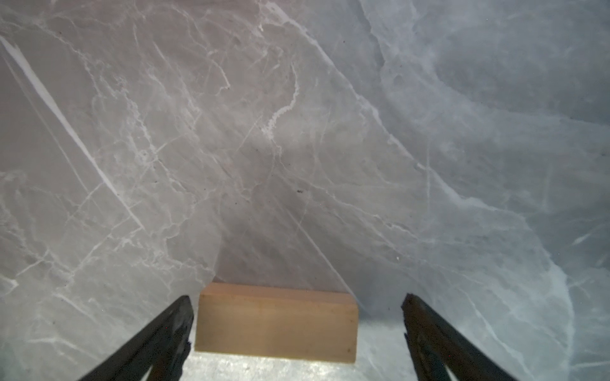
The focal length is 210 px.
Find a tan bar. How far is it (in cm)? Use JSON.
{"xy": [253, 320], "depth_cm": 10.1}
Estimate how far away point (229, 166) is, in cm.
11.8
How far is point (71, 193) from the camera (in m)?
0.12
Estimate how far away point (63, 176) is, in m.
0.12
